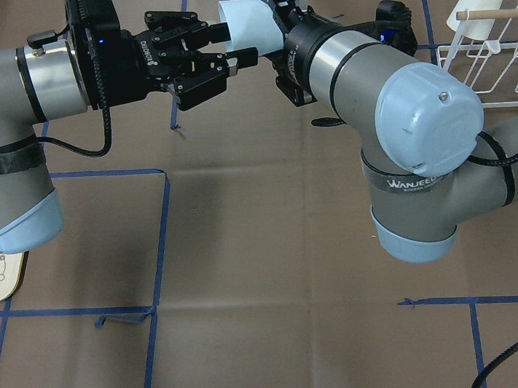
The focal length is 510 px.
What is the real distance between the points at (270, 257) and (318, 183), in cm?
14.9
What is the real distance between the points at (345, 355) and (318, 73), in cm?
46.9
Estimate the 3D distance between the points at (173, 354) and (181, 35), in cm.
48.0
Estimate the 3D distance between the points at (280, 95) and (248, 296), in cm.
37.2
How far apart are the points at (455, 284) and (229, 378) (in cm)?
37.0
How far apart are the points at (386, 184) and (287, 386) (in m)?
0.445
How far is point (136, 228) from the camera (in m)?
0.857
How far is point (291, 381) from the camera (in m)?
0.741
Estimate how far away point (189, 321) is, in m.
0.787
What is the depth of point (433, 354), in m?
0.747
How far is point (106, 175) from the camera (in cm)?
90.0
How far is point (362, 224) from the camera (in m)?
0.837
